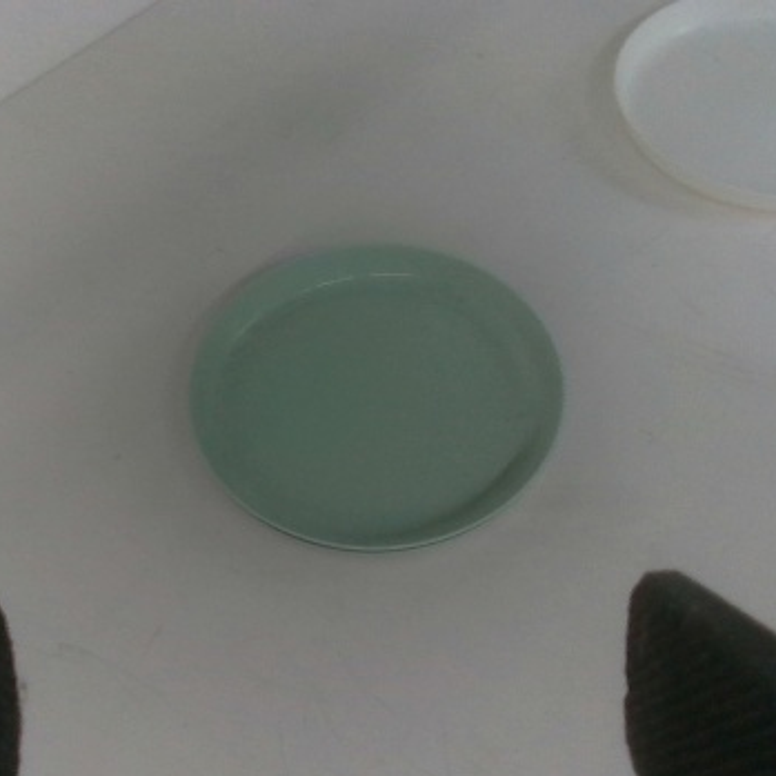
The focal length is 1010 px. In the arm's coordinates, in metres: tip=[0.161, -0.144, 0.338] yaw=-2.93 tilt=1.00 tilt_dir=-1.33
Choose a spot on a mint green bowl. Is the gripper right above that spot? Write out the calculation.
Mint green bowl: pixel (376, 376)
Where the gripper would land: below the image
Offset right in the image: about 0.022 m
Offset up in the image: about 0.283 m
Image right, in the arm's axes = (cos(yaw), sin(yaw)) = (cos(-2.93), sin(-2.93)) = (-0.978, -0.210)
Image up, in the arm's axes = (-sin(yaw), cos(yaw)) = (0.210, -0.978)
Move = offset right * image right + offset up * image up = 0.022 * (-0.978, -0.210) + 0.283 * (0.210, -0.978) = (0.038, -0.281) m
Goal = tip + move = (0.161, -0.144) + (0.038, -0.281) = (0.199, -0.425) m
Distance to move = sqrt(0.038^2 + (-0.281)^2) = 0.284 m
Lined up (within 0.02 m)? 0.284 >= 0.02, so no
